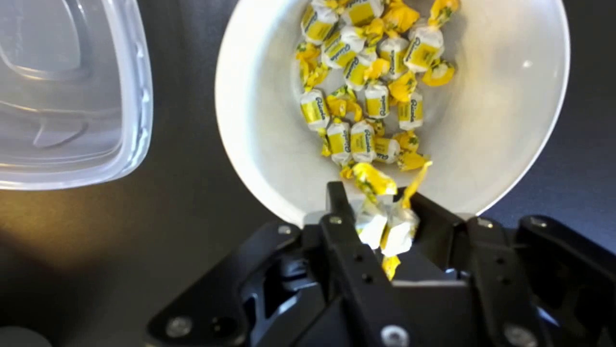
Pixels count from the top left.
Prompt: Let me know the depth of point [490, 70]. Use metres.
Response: Estimated at 0.189 m.

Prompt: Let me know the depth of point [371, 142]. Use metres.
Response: Estimated at 0.222 m.

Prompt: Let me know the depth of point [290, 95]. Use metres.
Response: Estimated at 0.230 m.

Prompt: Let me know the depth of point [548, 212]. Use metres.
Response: Estimated at 0.286 m.

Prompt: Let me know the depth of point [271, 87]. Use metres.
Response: Estimated at 0.213 m.

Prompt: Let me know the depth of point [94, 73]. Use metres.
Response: Estimated at 0.236 m.

